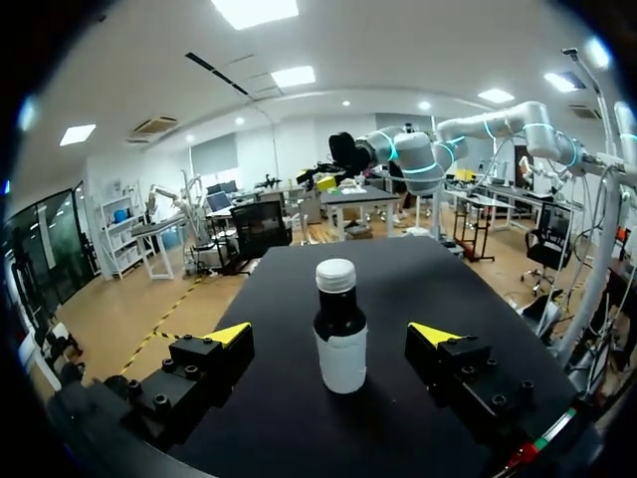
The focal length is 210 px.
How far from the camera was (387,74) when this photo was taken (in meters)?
2.19

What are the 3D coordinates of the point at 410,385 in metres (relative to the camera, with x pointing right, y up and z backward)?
(0.127, -0.210, -0.249)

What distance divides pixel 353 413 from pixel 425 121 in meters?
5.01

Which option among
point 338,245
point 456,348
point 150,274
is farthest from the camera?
point 150,274

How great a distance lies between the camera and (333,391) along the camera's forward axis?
26.0 centimetres

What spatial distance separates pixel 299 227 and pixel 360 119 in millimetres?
2577

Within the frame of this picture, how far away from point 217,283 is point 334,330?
2.57 m

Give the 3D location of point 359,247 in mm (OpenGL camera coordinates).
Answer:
(127, -4, -797)

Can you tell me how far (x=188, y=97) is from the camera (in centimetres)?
200.5

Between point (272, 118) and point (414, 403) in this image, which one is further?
point (272, 118)

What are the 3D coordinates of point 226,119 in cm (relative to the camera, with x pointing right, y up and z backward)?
(-194.5, 246.5, -323.6)

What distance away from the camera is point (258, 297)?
1.732 feet

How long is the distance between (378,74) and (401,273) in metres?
3.07

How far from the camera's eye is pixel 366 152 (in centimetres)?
50.9

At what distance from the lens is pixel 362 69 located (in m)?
2.10

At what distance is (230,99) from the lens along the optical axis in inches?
99.37

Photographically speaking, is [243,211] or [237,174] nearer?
[243,211]

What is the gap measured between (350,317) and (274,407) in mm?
189

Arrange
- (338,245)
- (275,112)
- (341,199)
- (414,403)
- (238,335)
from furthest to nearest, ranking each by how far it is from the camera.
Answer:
(275,112), (341,199), (338,245), (414,403), (238,335)

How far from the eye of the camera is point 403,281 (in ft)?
1.76

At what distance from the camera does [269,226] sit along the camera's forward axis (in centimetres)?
207.5

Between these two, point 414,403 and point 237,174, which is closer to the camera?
point 414,403

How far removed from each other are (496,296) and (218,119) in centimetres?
449.9
